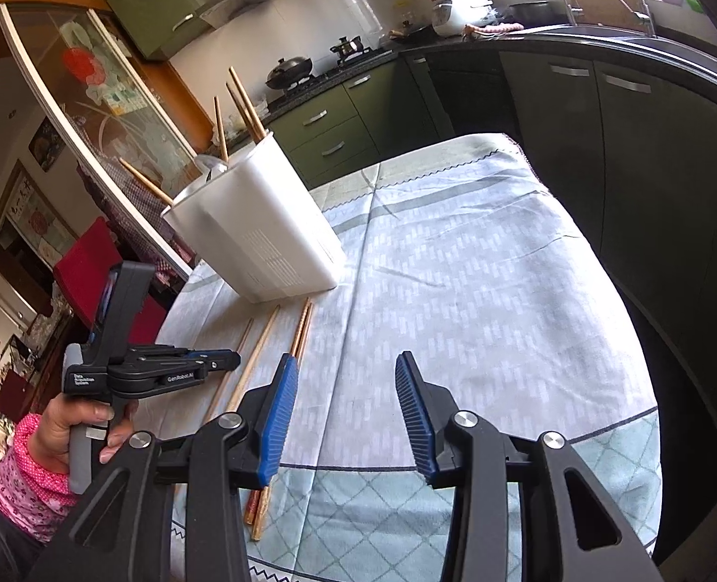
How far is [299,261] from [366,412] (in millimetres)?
151

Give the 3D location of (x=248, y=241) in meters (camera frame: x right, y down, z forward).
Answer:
(-0.102, -0.046, 0.270)

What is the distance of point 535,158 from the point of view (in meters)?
0.886

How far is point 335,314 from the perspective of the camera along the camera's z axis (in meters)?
0.284

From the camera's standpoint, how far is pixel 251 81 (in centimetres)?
166.1

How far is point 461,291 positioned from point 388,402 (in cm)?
10.3

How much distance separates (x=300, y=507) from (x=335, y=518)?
0.097 ft

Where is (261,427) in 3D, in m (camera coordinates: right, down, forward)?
(-0.027, 0.039, 0.077)

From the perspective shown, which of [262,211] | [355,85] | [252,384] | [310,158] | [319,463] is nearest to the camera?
[319,463]

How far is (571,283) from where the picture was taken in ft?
0.619

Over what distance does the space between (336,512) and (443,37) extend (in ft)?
5.491

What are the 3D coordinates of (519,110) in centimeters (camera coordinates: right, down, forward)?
(54.9, -60.1, 79.1)

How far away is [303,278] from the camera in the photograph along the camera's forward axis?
11.86 inches

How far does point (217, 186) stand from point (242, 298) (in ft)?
0.626

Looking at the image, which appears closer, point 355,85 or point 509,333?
point 509,333

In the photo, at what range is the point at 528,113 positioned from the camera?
75.4 centimetres

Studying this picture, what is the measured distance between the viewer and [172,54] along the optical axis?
1.326m

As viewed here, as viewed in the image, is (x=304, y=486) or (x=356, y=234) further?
(x=356, y=234)

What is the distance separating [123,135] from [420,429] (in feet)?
4.558

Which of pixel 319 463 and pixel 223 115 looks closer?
pixel 319 463

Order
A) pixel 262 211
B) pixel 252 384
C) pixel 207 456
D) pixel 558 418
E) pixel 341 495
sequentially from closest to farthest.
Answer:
pixel 207 456, pixel 558 418, pixel 341 495, pixel 262 211, pixel 252 384

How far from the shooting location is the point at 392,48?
140.6 centimetres

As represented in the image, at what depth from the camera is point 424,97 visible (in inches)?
58.42
